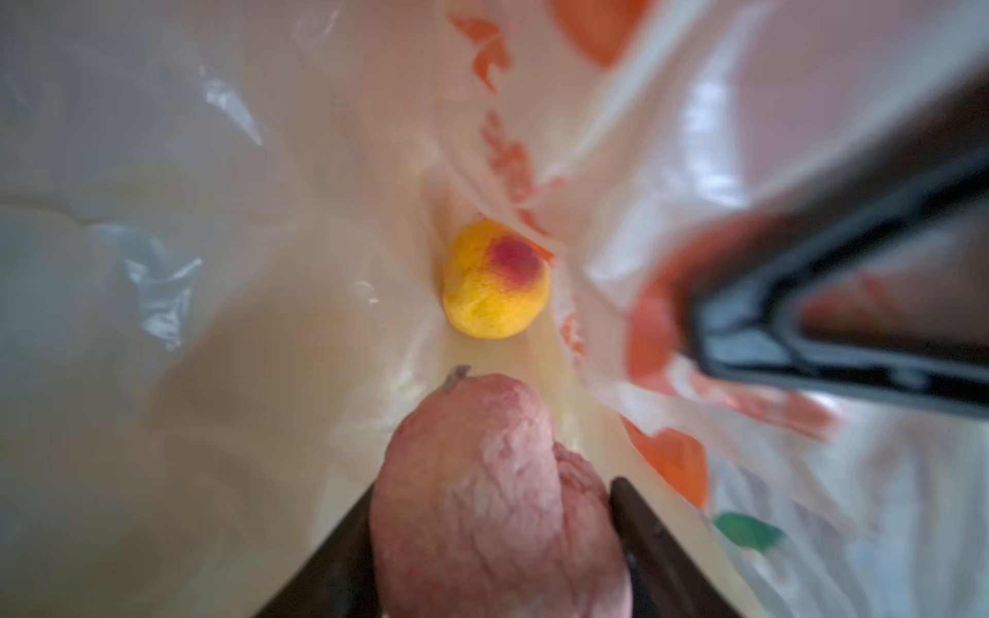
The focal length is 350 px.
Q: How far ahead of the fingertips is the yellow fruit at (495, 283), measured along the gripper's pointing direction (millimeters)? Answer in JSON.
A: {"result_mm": 119}
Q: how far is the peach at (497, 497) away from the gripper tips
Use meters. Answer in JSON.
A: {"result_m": 0.028}
